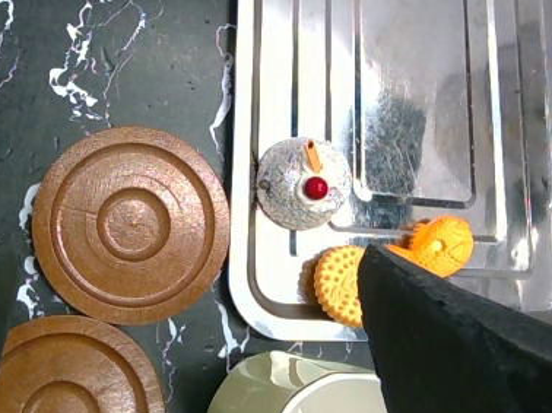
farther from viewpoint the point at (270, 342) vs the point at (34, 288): The point at (270, 342).
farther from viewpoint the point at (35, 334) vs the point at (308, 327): The point at (308, 327).
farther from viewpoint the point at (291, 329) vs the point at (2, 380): The point at (291, 329).
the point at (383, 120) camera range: 385 millimeters.
